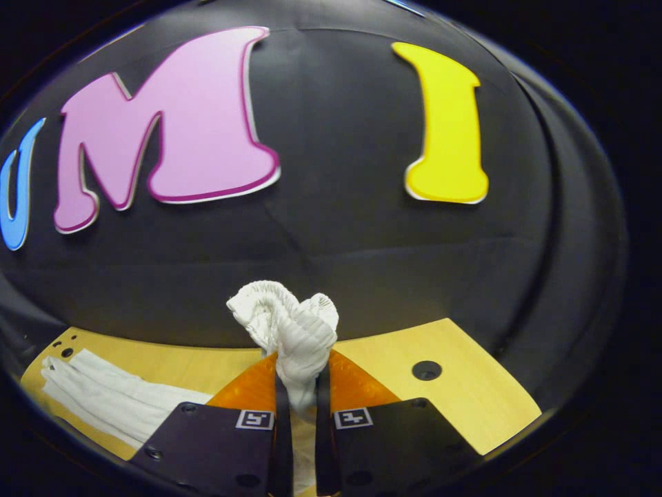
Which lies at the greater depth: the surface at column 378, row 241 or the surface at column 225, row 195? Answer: surface at column 378, row 241
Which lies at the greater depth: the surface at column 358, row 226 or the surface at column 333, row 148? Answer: surface at column 358, row 226
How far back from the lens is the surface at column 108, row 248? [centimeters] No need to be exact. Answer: 25
